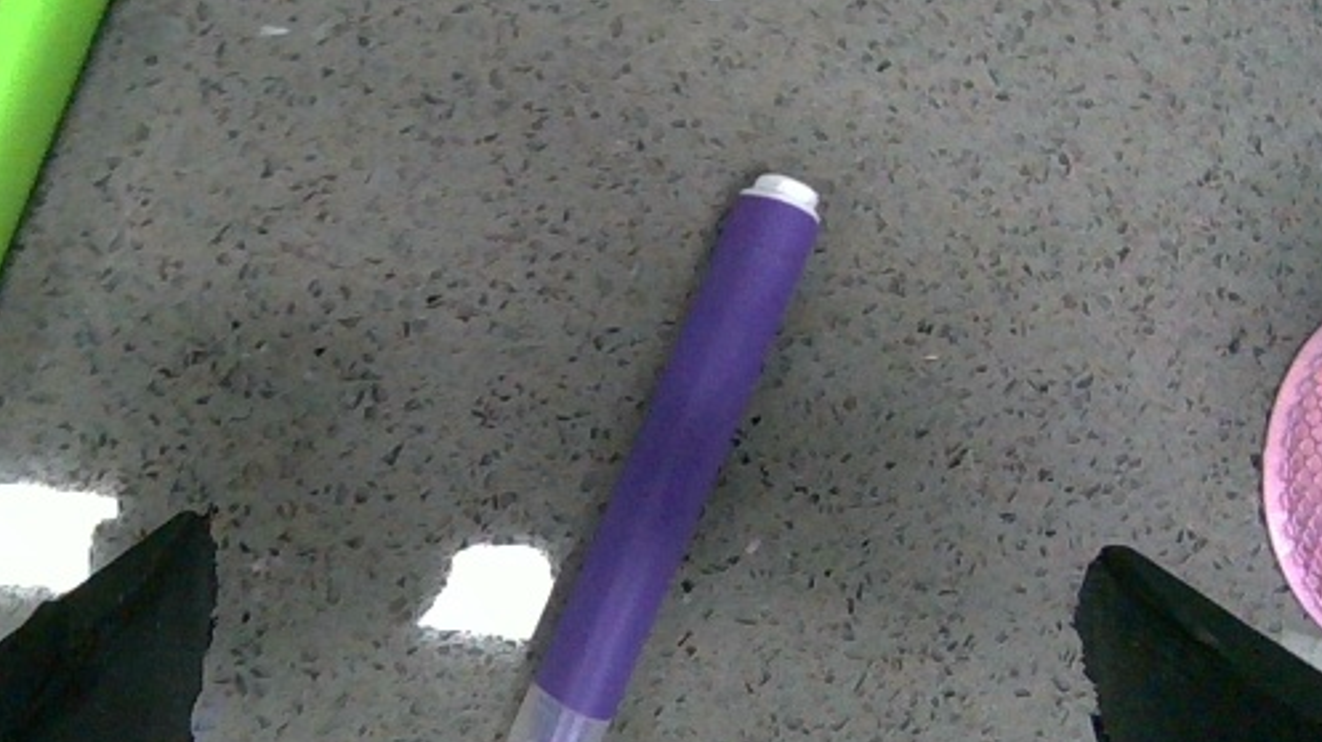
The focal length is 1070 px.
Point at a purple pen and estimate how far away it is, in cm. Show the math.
Pixel: (647, 525)
Edge pixels: (596, 528), (679, 563)
Size in pixels = √((679 - 596)² + (563 - 528)²) = 90 px
Real size ≈ 1.5 cm
Distance from the camera = focal length × real size / size in pixels = 1070 × 1.5 / 90 = 17.8 cm
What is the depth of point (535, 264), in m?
0.183
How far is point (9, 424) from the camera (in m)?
0.163
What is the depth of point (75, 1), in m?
0.160
